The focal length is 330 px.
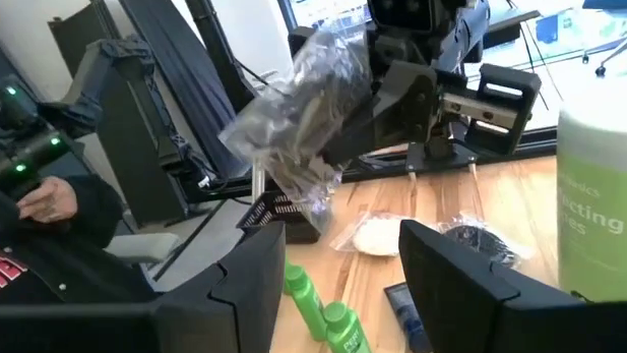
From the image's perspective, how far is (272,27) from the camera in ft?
10.938

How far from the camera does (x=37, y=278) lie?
19.30 inches

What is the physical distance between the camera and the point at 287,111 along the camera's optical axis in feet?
0.515

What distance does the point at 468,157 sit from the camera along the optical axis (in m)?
0.584

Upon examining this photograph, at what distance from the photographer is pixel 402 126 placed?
0.212m

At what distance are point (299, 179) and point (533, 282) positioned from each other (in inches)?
4.93

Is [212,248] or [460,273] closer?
[460,273]

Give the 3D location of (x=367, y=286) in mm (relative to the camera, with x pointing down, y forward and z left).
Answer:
(146, 439, -72)

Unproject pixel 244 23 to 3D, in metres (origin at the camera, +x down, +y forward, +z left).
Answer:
(-1.549, 3.326, 0.701)

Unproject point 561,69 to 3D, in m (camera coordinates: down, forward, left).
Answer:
(-0.940, 2.840, -2.182)

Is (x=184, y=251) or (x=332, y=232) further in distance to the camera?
(x=184, y=251)

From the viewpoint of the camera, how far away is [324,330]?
385 millimetres

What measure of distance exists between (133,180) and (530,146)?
2999 millimetres

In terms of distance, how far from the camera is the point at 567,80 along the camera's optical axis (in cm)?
263.6

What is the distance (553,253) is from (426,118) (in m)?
0.309

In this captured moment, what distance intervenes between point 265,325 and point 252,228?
50.6cm

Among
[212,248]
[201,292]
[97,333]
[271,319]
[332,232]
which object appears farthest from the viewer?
[212,248]

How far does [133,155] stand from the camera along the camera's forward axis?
2.747 m

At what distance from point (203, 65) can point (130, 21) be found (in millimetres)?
707

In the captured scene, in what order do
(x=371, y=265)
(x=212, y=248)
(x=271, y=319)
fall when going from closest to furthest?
(x=271, y=319)
(x=371, y=265)
(x=212, y=248)

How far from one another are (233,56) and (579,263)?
0.611 metres

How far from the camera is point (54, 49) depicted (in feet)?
8.208

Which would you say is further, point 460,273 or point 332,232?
point 332,232
